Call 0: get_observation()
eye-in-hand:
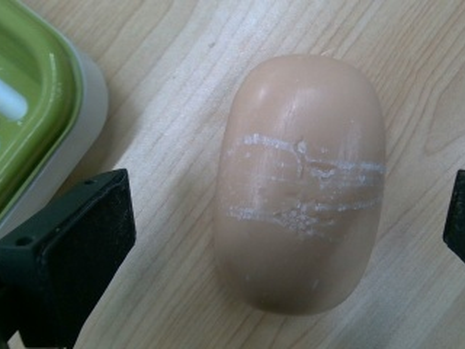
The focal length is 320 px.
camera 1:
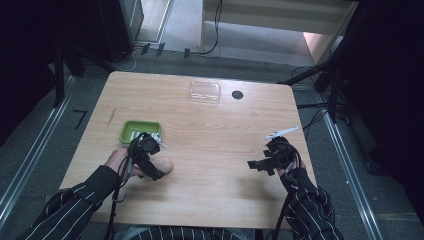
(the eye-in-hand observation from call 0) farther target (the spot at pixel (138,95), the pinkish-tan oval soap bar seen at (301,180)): spot at pixel (138,95)
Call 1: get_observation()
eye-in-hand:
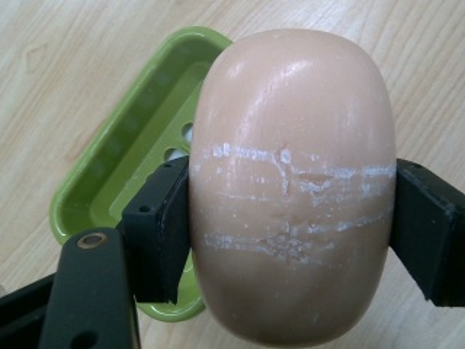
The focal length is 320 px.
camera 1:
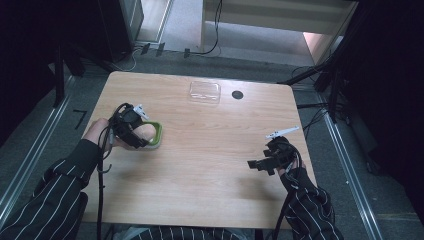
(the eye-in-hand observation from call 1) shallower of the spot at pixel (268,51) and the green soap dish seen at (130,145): spot at pixel (268,51)
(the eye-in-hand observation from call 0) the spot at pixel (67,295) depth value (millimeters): 65
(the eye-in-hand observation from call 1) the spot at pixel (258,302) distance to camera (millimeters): 73
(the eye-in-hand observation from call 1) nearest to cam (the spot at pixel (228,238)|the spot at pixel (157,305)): spot at pixel (228,238)
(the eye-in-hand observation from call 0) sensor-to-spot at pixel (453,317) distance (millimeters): 124
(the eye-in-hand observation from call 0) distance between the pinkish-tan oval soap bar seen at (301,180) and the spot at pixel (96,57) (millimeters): 94
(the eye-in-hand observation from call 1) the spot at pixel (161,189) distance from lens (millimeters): 77
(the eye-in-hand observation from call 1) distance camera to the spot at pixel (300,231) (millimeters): 68
